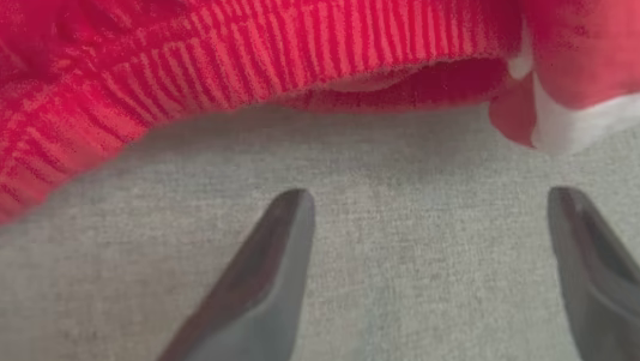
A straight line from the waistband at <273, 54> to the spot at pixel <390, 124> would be 80 mm long.
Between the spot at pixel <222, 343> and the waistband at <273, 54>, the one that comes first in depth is the spot at pixel <222, 343>.
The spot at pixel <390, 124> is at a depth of 176 mm.
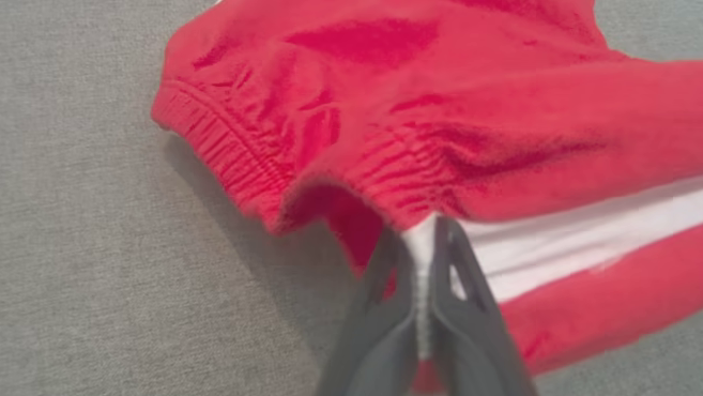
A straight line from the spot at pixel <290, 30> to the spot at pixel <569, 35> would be 179 mm long.
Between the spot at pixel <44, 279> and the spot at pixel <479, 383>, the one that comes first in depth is the spot at pixel <479, 383>.
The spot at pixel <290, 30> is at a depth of 248 mm.
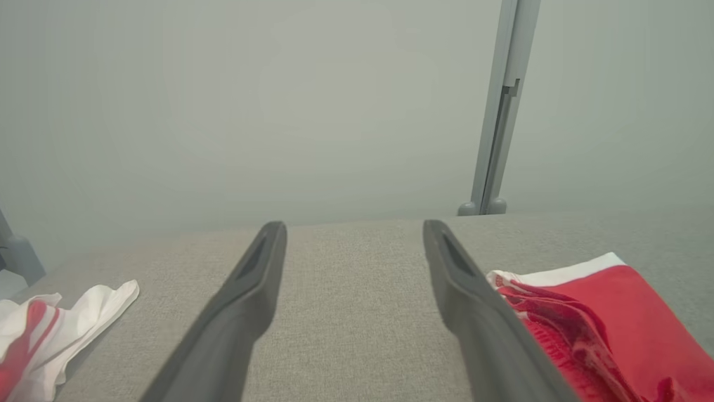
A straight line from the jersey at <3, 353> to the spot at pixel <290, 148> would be 521 mm long.
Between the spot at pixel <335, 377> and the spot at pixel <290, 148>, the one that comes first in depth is the spot at pixel <335, 377>.
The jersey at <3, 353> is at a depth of 199 mm.
